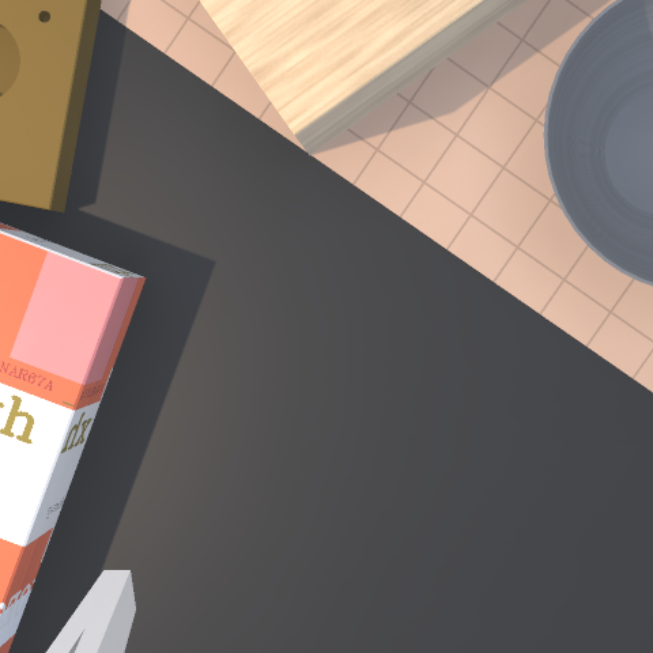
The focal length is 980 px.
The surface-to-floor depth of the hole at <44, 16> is 5 mm.
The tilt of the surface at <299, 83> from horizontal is 0 degrees.
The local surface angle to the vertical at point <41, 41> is 90 degrees.
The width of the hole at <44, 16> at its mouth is 4 mm.
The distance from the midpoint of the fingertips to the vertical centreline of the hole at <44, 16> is 196 mm.
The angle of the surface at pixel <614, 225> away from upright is 40 degrees.
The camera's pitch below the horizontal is 85 degrees.
